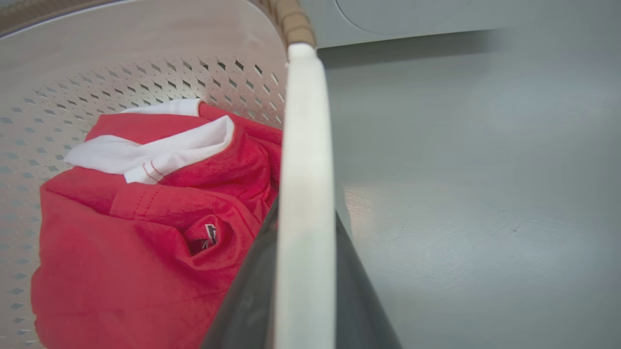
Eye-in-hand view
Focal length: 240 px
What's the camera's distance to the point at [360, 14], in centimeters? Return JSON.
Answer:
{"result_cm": 20.5}
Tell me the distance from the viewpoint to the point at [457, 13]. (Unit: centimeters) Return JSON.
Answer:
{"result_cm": 20.0}
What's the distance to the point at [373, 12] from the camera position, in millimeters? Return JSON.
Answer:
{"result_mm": 203}
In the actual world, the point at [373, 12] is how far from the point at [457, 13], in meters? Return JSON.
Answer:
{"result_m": 0.073}
